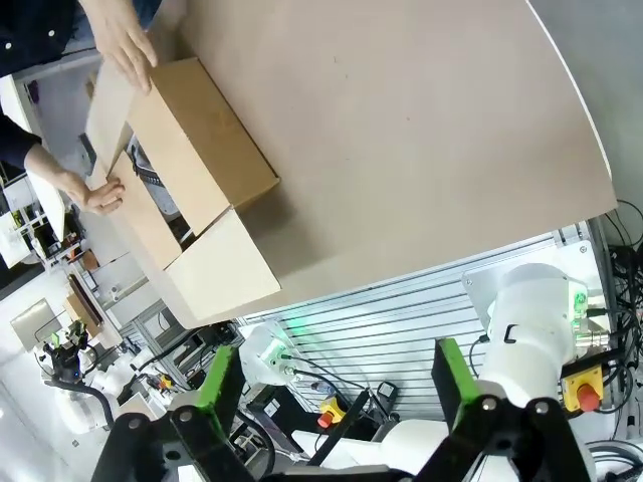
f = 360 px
As far as I can tell, point 275,52 is 0.429 m from the camera.
As the crow flies, point 492,135 to the box seen at 201,172 is 0.360 m.
As far as I can tell, point 256,241 is 0.647 m from the camera.
As far as I can tell, the box seen at 201,172 is 0.462 m from the camera.
Point 317,401 is at a depth of 1.115 m.
The depth of point 459,79 is 0.328 m.
Point 105,250 is at a depth of 3.958 m.
Relative to the camera, point 555,160 sits at a depth of 0.311 m.
